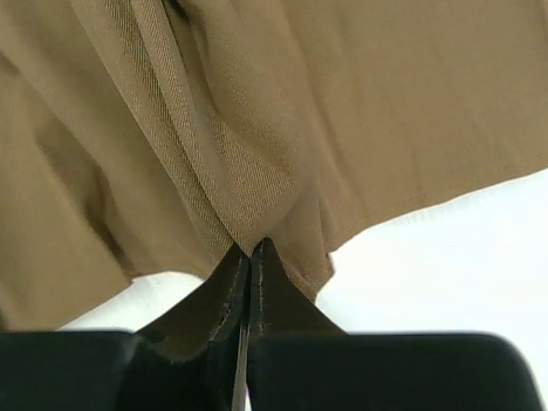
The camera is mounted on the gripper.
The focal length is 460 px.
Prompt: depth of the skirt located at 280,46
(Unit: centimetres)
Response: 17.8 cm

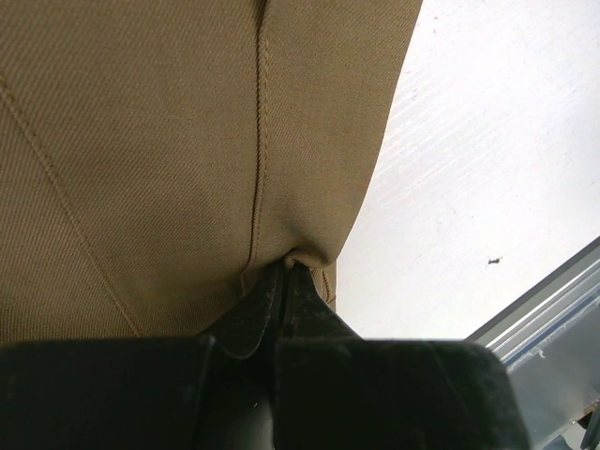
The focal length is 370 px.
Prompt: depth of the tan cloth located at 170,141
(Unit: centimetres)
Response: 10.8 cm

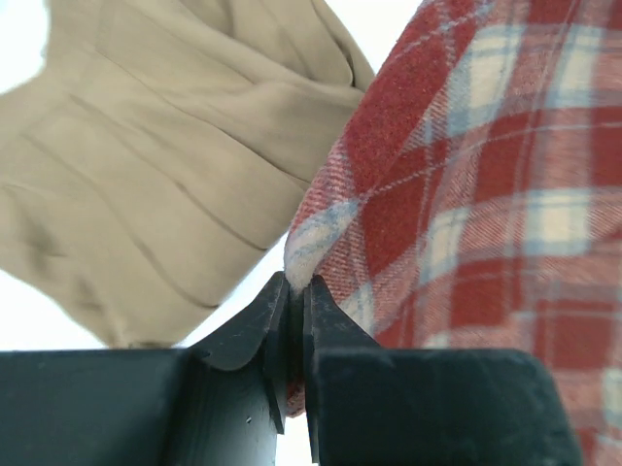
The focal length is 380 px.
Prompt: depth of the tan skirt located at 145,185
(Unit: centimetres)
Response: 24.4 cm

